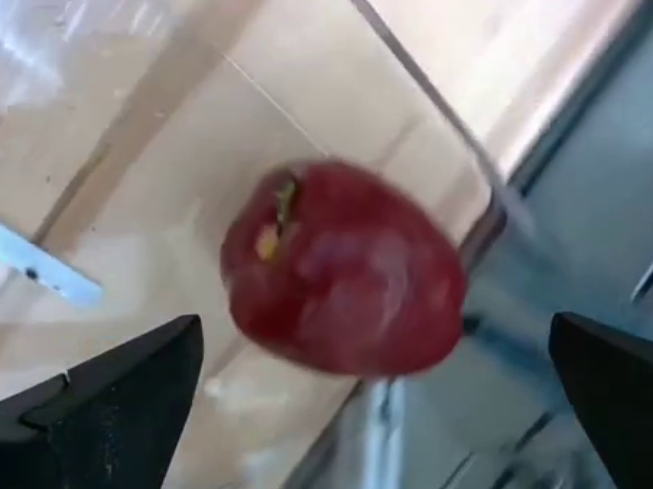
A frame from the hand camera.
1. Find how much deeper the point at (148, 251) is than the small red apple at pixel (344, 269) in this image. No need to be exact.
Just about 0.05 metres.
2. Find how much deeper the point at (529, 238) is than the point at (630, 382) in this image. No need to be exact.
Just about 0.15 metres.
3. Find how much deeper the point at (418, 74) is than the point at (48, 393) in this image. No need to be exact.
Just about 0.11 metres.
4. Find how much deeper the point at (187, 476) is than the point at (46, 336) in this image. No need to be exact.
Just about 0.04 metres.
5. How far off is the point at (187, 476) from the small red apple at pixel (344, 269)? No need to be exact.
Close to 0.14 metres.
6. What's the length of the vector from the point at (418, 74) to the point at (148, 251)? No need to be exact.
0.12 metres
7. What's the 3D distance the point at (630, 382) to the point at (48, 393)? No need to be exact.
0.10 metres
